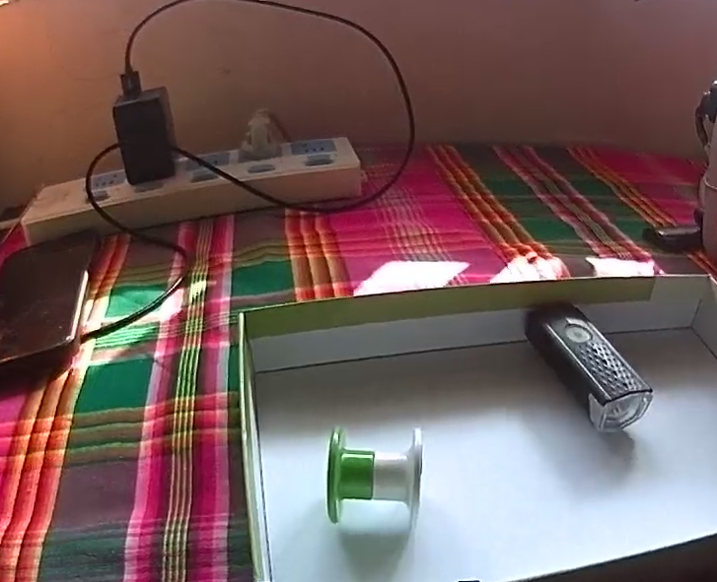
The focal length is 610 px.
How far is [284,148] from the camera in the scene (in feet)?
1.58

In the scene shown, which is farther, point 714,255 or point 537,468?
point 714,255

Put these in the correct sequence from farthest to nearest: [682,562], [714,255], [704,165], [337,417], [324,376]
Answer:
[704,165], [714,255], [324,376], [337,417], [682,562]

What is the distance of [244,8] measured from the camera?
0.48 meters

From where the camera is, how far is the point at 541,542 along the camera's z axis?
0.19m

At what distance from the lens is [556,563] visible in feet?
0.61

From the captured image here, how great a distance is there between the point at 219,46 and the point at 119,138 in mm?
138

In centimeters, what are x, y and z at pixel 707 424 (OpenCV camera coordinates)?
(16.1, 5.3, 24.3)

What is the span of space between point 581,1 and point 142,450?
524mm

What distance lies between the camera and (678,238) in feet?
1.30

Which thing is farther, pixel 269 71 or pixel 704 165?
pixel 704 165

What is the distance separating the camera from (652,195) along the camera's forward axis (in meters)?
0.48

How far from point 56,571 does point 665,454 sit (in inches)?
9.87

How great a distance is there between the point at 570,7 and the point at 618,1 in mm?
51

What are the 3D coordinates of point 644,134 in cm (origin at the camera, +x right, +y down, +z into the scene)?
(29.1, -17.9, 57.4)

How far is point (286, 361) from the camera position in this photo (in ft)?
0.90

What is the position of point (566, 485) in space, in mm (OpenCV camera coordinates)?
(81, 72, 216)

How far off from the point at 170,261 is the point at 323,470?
213 millimetres

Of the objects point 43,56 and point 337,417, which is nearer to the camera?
point 337,417

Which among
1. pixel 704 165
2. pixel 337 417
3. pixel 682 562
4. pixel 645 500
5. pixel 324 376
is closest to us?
pixel 682 562

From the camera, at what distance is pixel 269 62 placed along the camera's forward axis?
51.1 centimetres

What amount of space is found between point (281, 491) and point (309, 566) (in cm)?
3.5

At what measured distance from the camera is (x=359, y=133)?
0.55 m
